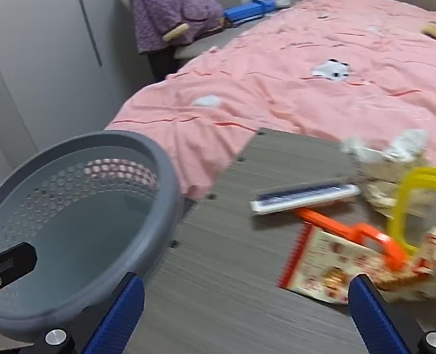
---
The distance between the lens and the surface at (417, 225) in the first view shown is 0.21 meters.
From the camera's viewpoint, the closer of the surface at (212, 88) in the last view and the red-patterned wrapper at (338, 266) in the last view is the red-patterned wrapper at (338, 266) in the last view.
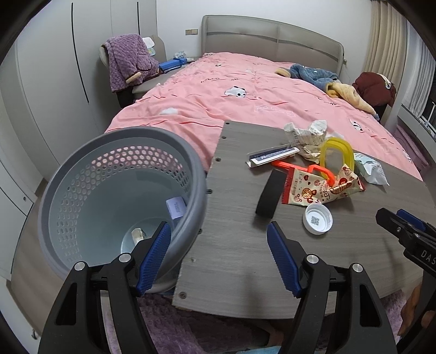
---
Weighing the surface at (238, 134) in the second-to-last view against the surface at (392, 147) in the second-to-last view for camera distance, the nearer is the surface at (392, 147) in the second-to-last view.
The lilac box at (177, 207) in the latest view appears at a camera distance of 0.29 meters.
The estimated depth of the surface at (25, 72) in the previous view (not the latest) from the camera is 1.05 meters.
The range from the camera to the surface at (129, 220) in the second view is 0.39 meters.
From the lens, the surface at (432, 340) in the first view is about 0.06 meters away.
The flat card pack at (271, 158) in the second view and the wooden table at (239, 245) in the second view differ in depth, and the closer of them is the wooden table.
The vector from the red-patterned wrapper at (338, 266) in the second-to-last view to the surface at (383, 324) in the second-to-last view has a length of 0.12 meters.
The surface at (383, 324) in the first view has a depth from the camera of 0.07 meters.
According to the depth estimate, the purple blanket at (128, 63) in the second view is 0.80 meters from the camera.
